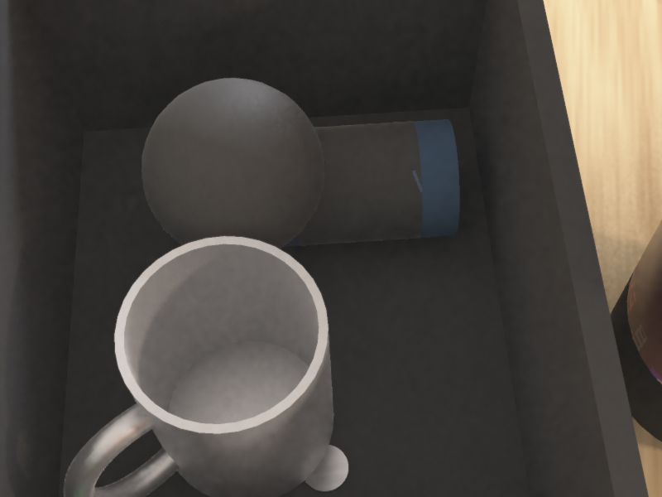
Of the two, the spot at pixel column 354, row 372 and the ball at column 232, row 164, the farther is the spot at pixel column 354, row 372.
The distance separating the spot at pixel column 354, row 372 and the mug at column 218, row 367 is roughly 0.055 metres.
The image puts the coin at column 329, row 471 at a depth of 0.383 metres.
